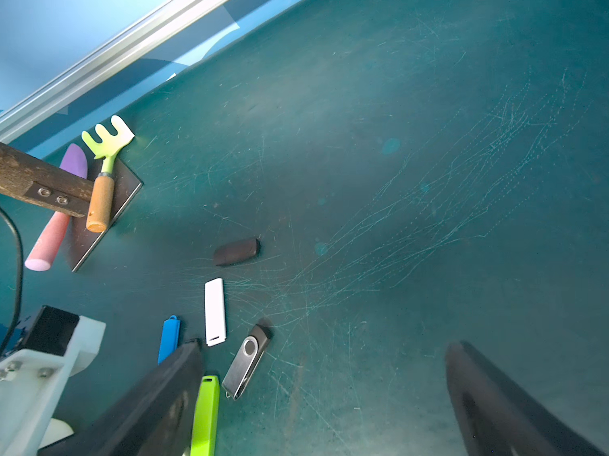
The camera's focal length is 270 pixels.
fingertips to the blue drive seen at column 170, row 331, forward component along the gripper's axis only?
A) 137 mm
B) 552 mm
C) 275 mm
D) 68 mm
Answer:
A)
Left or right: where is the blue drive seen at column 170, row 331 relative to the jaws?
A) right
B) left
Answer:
B)
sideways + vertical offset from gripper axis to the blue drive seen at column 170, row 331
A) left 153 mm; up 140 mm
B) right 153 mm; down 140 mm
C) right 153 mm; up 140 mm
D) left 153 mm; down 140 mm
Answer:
D)
